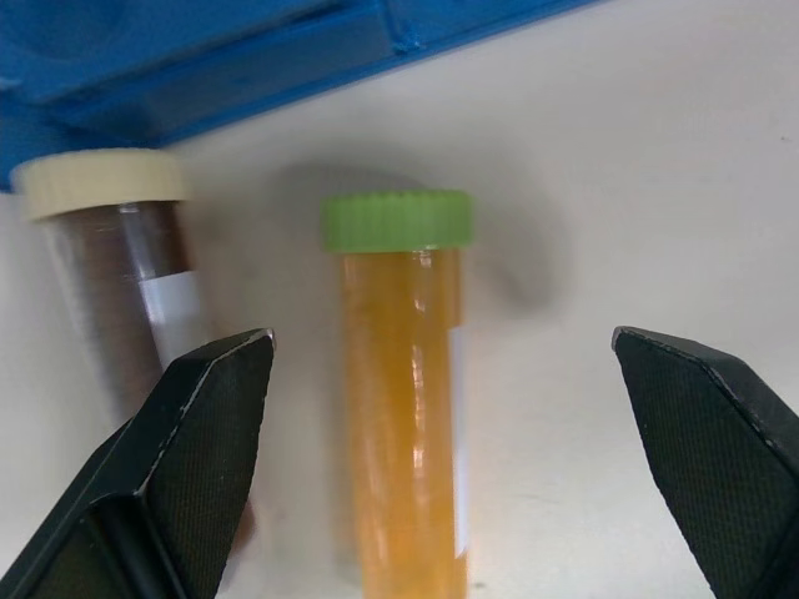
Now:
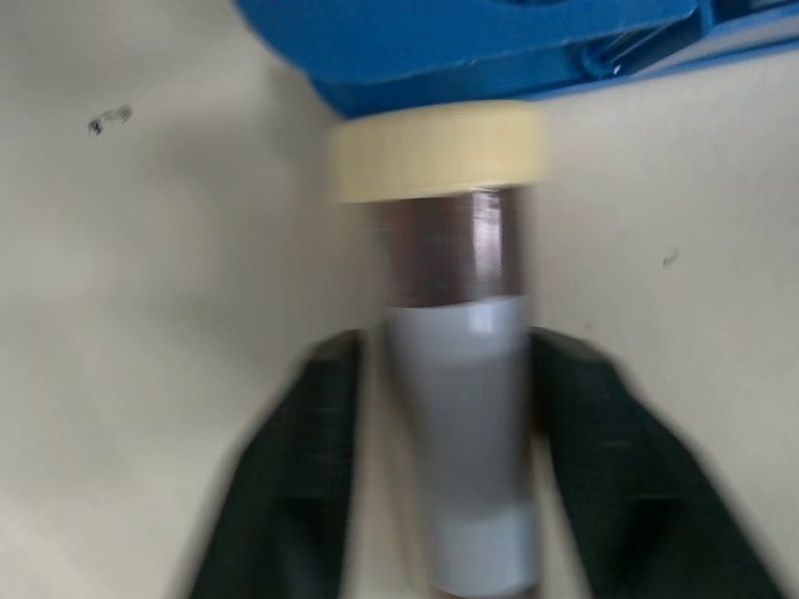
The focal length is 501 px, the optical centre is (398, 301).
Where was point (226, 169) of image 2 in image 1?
out of view
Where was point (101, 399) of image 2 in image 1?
out of view
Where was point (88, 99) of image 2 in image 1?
out of view
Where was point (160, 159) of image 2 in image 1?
out of view
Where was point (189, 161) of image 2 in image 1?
out of view
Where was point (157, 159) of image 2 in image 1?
out of view
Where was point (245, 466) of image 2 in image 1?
on the gripper
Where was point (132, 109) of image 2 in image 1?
out of view
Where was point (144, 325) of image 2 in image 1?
out of view
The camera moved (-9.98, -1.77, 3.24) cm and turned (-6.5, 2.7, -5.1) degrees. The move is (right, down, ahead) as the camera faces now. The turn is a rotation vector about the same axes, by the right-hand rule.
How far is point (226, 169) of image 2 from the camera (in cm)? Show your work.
Same point in image 1: out of view, so can't triangulate
Depth: about 9.9 cm
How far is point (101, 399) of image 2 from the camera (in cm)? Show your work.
Same point in image 1: out of view, so can't triangulate
Depth: about 11.6 cm
